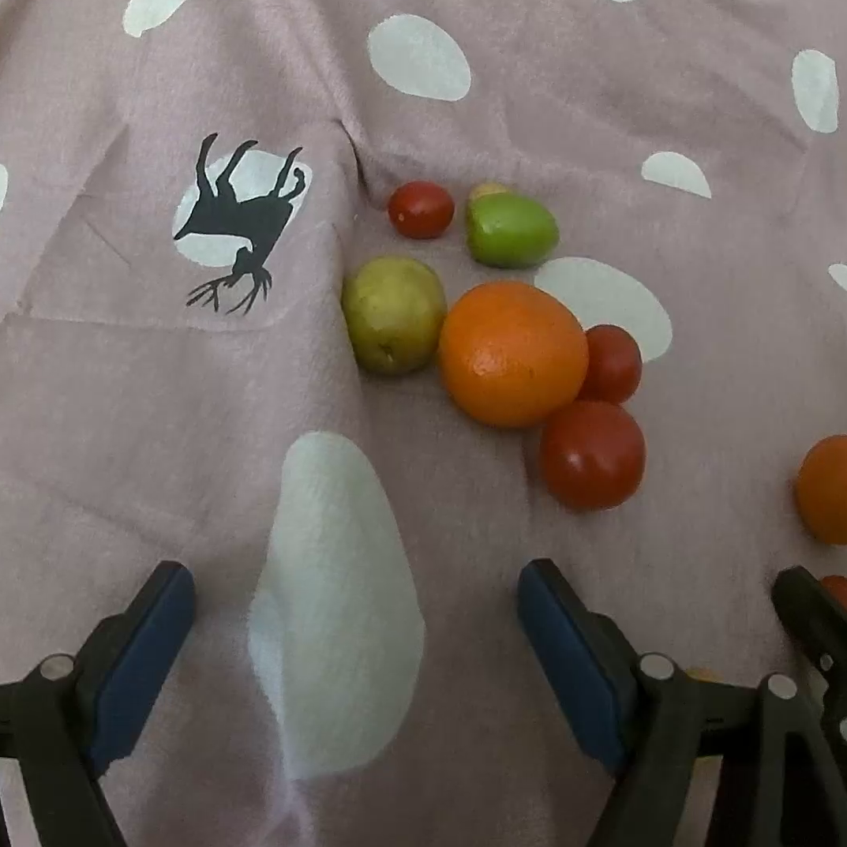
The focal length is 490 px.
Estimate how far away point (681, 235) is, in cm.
20.6
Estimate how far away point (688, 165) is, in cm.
24.3
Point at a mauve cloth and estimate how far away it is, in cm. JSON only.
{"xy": [114, 425], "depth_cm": 14.1}
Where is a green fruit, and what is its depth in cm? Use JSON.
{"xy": [395, 301], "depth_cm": 13.6}
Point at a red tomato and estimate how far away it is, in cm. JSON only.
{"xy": [592, 443], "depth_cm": 11.2}
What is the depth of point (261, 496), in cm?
12.0
